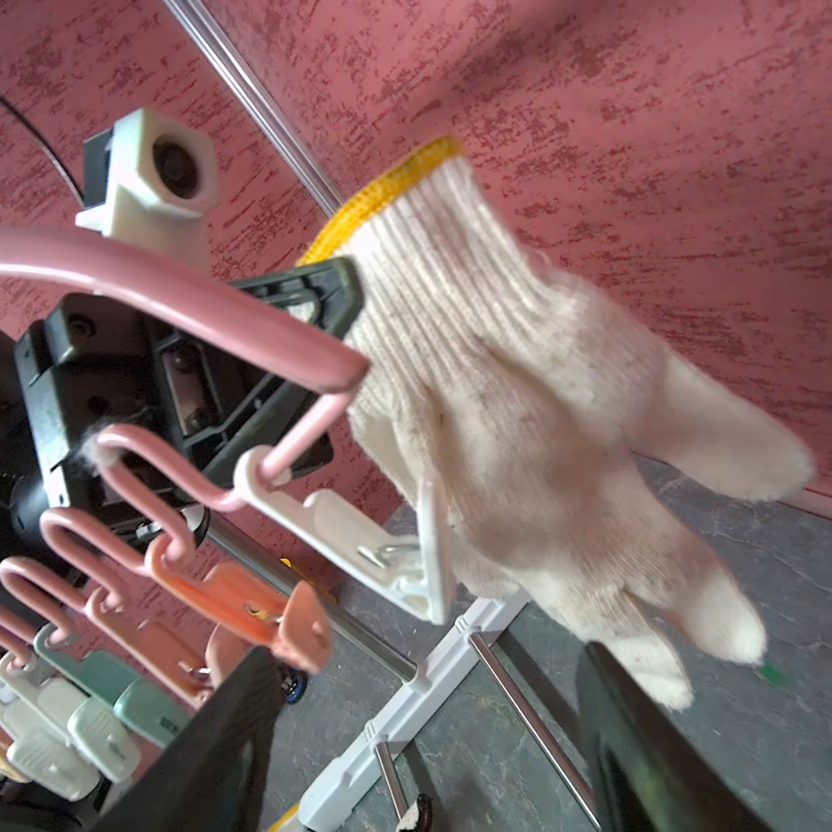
| sideways and up-down TCP shift to the yellow cuff near (428,157) | Right by 0 mm / up by 88 mm. |
| finger-to-glove near (521,383) gap | 73 mm. |
| fingers to the yellow cuff near (428,157) forward along the tool axis | 76 mm. |
